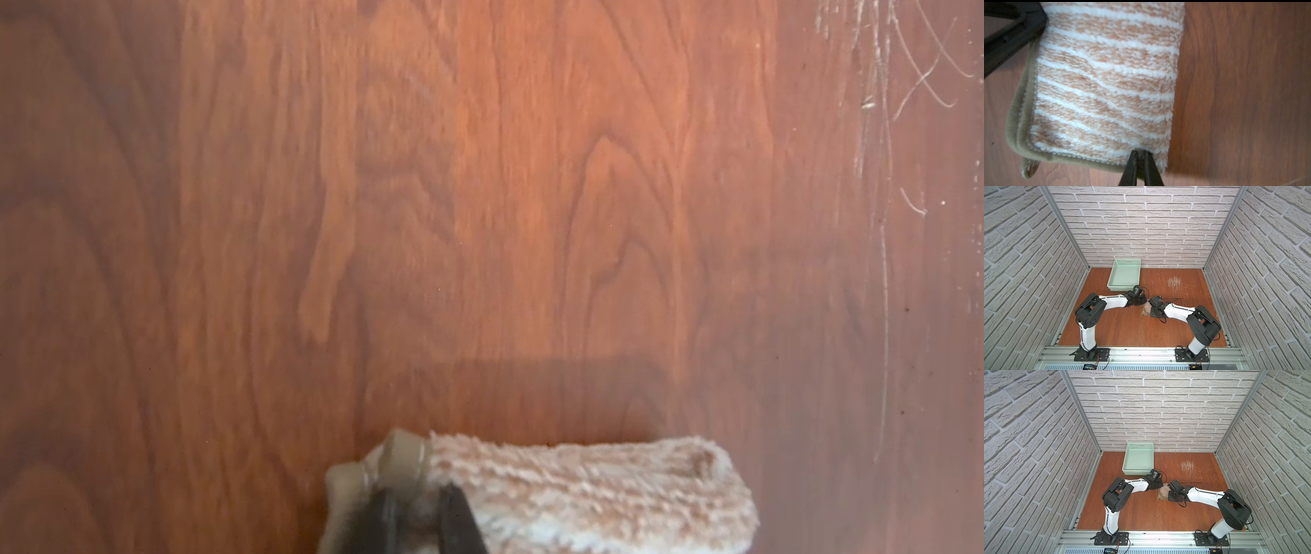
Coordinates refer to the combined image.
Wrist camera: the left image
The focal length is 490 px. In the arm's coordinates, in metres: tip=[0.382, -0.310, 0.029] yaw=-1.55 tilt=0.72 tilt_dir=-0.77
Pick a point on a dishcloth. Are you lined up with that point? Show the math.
Dishcloth: pixel (588, 531)
Where the gripper would land if it went straight down: (424, 497)
Offset right in the picture: about 0.033 m
Offset up in the picture: about -0.011 m
Picture right, in the arm's axes = (cos(yaw), sin(yaw)) = (cos(-1.55), sin(-1.55)) = (0.021, -1.000)
Picture up, in the arm's axes = (-sin(yaw), cos(yaw)) = (1.000, 0.021)
Move = offset right * picture right + offset up * picture up = 0.033 * (0.021, -1.000) + (-0.011) * (1.000, 0.021) = (-0.010, -0.033) m
Goal = tip + move = (0.382, -0.310) + (-0.010, -0.033) = (0.372, -0.343) m
Distance to move = sqrt((-0.010)^2 + (-0.033)^2) = 0.034 m
Lined up (within 0.02 m)? 0.034 >= 0.02, so no
